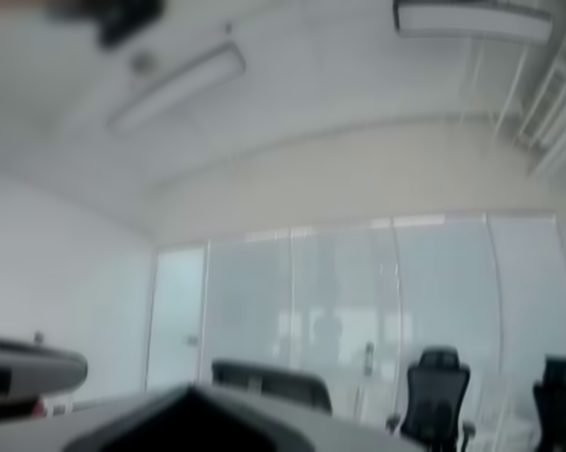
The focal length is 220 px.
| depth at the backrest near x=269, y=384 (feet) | 1.5 |
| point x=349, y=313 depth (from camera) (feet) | 7.4 |
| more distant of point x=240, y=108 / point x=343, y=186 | point x=343, y=186 |
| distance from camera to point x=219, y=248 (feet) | 9.5 |
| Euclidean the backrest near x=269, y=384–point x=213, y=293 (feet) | 7.9 |
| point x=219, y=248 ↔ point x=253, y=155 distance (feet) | 4.8 |
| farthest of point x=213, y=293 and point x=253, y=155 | point x=253, y=155 |
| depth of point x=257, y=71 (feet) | 6.8 |
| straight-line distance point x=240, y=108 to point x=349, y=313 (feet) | 8.0 |
